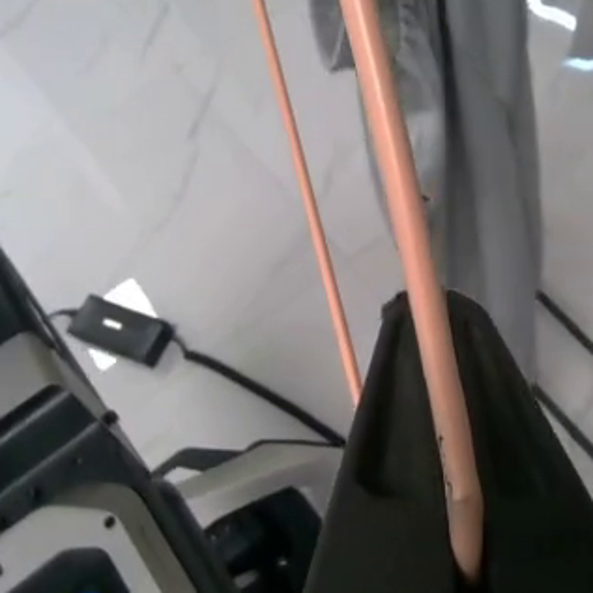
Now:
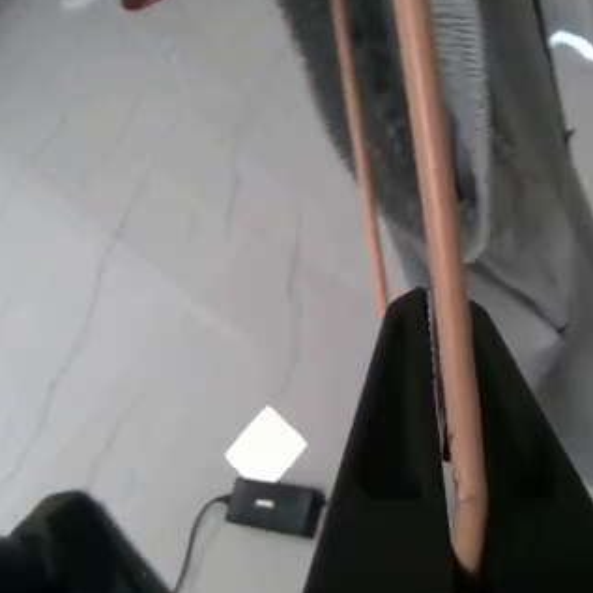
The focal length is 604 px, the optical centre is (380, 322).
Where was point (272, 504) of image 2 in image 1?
[119, 326]
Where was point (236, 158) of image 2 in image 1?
out of view
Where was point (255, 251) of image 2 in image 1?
[164, 88]
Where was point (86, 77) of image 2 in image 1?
out of view
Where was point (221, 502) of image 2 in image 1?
[67, 315]
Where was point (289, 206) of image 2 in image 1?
[211, 55]
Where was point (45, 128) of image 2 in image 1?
out of view
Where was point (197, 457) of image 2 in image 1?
[50, 270]
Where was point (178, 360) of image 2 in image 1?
[53, 171]
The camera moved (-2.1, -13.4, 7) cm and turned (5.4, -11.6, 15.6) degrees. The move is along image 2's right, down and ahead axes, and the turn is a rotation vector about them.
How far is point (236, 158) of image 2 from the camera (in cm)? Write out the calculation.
In image 1: out of view, so can't triangulate
Depth by eye: about 183.9 cm
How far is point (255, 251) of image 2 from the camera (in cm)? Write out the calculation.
In image 1: (164, 88)
Lens distortion: small
Corrected for the turn = (164, 88) rotated by (-5.4, 11.6, -15.6) degrees = (255, 207)
Shift in y = 207 - 251 = -44 px
Pixels from centre = 207 - 322 = -115 px
Depth = (focal length * move down - pixels from centre * move ahead) / shift = (604 * (-13.4) - (-115) * 7) / (-44) = (-8093.6 - (-805)) / (-44) = -7288.6 / (-44) = 165.7 cm
